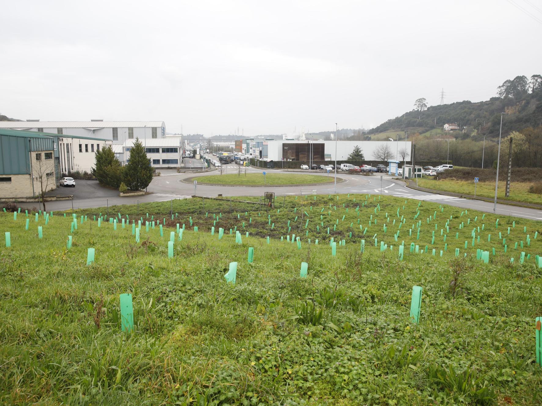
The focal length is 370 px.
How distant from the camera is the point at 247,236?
15877 millimetres

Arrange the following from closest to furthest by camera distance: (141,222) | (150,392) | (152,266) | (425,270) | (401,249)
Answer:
1. (150,392)
2. (152,266)
3. (425,270)
4. (401,249)
5. (141,222)

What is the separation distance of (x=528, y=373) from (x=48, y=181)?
133 feet

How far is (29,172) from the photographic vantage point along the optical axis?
3238 cm

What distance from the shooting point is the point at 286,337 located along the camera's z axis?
4.83 m

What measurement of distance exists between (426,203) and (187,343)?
2975cm

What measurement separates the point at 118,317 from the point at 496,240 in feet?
65.9

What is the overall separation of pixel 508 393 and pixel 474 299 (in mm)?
3327

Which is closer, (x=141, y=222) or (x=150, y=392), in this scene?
(x=150, y=392)

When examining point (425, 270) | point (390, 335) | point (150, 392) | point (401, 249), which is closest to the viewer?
point (150, 392)

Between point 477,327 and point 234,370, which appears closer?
point 234,370

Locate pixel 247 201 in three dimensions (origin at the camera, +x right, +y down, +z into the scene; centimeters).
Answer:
(-197, -12, 3102)

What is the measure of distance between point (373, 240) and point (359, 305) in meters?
12.2

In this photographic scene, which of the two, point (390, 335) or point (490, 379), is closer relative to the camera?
point (490, 379)

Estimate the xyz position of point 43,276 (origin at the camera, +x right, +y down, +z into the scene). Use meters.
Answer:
(-4.21, 1.36, 6.71)

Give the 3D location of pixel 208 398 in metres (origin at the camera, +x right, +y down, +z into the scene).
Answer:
(-0.61, 1.91, 3.57)

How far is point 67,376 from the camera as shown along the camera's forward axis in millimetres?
3654

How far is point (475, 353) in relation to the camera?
4678 millimetres

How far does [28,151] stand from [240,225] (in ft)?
78.9

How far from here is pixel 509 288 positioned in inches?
297

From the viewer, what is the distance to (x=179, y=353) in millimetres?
4274

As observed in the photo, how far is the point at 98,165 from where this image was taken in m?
44.5

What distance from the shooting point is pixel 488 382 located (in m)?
4.04
